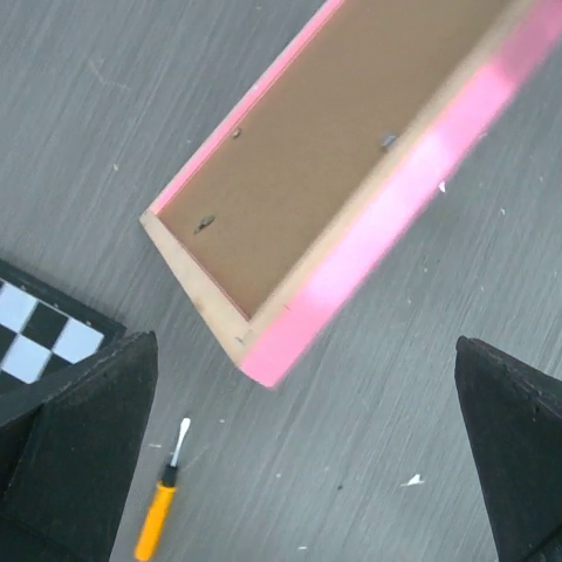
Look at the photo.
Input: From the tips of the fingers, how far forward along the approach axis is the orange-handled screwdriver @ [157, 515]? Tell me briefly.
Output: Around 5.1 cm forward.
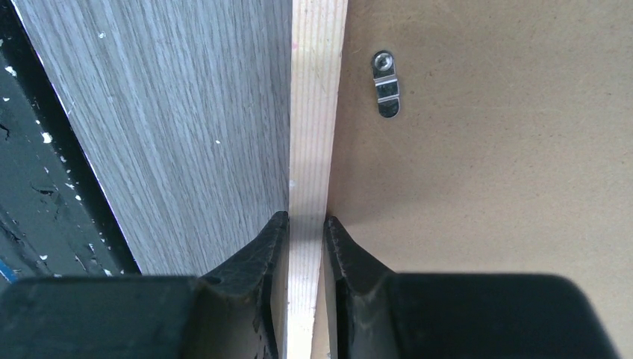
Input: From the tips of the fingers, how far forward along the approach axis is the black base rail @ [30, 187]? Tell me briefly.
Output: Around 1.1 cm forward.
